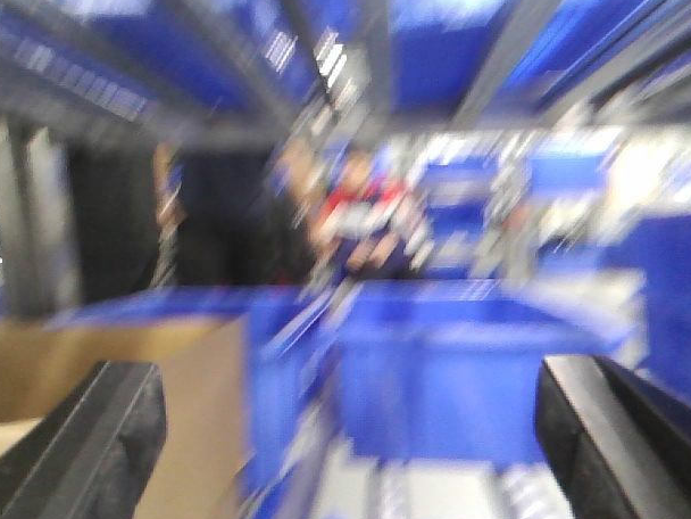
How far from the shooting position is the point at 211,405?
0.522 metres

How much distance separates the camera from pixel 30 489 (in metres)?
0.083

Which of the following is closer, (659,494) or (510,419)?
(659,494)

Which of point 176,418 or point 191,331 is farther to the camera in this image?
point 191,331

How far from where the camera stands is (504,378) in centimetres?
68.7

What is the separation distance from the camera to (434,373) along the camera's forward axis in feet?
2.286

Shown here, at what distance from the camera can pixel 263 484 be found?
0.646m

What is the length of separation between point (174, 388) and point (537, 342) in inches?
16.40

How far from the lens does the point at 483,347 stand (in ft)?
2.207

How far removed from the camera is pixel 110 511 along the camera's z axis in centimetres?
9.6

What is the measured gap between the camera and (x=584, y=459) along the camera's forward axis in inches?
3.94

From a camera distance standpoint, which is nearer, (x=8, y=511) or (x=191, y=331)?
(x=8, y=511)

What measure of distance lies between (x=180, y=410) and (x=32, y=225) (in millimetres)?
618

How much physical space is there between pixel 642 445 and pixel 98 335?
50.9 centimetres

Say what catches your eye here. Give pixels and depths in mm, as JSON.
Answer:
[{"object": "blue bin", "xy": [476, 373], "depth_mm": 687}, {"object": "carton", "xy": [190, 419], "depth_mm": 479}]

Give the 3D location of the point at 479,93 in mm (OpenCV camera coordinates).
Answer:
(201, -249, 844)

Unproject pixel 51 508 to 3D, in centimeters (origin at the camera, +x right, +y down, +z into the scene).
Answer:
(-4.2, 3.5, 8.2)

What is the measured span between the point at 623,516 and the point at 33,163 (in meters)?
1.011
